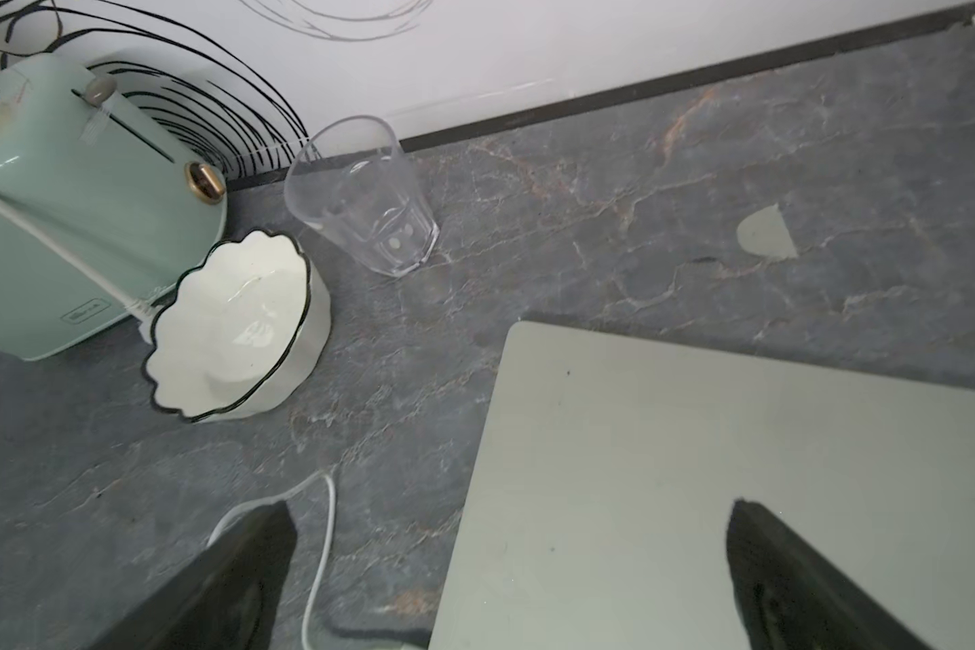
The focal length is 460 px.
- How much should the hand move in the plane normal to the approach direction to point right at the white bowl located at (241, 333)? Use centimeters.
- Left by 22.2 centimetres and down by 12.4 centimetres.
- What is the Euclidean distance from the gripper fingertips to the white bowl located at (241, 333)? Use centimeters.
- 35.2 centimetres.
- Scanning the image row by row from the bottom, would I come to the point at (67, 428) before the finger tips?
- No.
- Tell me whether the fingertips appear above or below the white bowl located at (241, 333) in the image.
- Below.
